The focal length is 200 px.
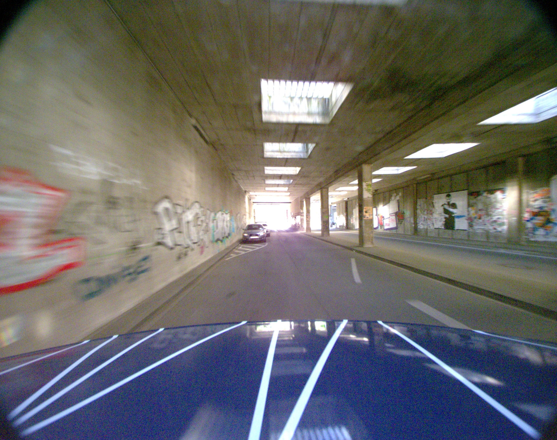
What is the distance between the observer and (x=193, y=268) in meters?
6.40

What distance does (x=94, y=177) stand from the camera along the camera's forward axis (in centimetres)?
279

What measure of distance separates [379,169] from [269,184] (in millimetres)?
9040

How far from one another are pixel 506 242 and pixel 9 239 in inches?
691

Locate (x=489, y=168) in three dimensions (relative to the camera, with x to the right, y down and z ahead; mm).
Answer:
(12304, -3172, 11476)

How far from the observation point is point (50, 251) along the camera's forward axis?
2.21 meters

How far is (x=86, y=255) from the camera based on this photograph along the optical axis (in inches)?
105

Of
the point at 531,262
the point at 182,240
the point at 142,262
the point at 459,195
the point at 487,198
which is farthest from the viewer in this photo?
the point at 459,195

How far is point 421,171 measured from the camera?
13769mm

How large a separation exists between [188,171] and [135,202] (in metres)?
2.93

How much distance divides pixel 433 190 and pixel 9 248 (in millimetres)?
20240

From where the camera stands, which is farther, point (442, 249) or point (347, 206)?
point (347, 206)

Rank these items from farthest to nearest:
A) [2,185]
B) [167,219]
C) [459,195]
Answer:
[459,195], [167,219], [2,185]

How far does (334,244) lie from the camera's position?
472 inches

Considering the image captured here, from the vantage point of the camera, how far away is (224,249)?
35.6ft

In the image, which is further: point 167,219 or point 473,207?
point 473,207

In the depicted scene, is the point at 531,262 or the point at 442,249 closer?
the point at 531,262

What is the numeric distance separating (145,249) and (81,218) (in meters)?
1.46

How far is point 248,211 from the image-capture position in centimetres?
2527

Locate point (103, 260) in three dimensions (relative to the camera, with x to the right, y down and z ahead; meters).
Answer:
(-2.63, 0.57, 2.92)

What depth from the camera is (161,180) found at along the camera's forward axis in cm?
454

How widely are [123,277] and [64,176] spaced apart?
1.76m

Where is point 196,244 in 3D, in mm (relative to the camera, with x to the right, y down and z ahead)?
(-2835, 760, 6655)
